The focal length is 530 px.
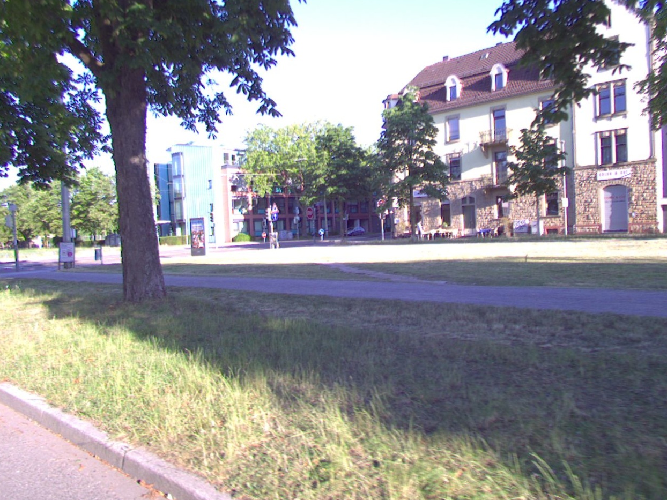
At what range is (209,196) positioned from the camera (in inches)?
2974

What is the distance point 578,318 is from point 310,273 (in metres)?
10.3

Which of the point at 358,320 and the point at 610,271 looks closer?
the point at 358,320

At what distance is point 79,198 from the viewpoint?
6712 cm

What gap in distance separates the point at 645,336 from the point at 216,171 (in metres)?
73.8

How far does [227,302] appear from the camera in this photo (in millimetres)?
9437

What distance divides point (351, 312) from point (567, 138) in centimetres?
3879

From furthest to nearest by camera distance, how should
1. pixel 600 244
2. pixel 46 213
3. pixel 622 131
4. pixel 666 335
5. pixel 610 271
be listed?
pixel 46 213
pixel 622 131
pixel 600 244
pixel 610 271
pixel 666 335

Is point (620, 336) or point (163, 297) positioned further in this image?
point (163, 297)

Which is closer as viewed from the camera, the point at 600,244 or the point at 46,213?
the point at 600,244

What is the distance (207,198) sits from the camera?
75978mm

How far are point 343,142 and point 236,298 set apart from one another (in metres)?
30.3

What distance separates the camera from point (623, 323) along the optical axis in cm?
581

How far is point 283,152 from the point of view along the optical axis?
242 feet

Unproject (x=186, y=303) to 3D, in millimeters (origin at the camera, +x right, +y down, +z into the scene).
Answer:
(-2549, 894, 9317)

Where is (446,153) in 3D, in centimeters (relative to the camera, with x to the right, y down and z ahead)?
(1020, -853, 4812)

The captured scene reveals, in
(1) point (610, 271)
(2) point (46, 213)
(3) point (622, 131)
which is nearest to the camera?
(1) point (610, 271)

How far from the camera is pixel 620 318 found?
594cm

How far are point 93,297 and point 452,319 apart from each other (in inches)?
323

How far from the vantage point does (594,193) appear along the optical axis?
39709 mm

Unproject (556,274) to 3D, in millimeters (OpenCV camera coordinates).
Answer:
(4851, 525, 11615)

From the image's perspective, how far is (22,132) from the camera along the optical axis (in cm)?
1741

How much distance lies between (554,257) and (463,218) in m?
31.5
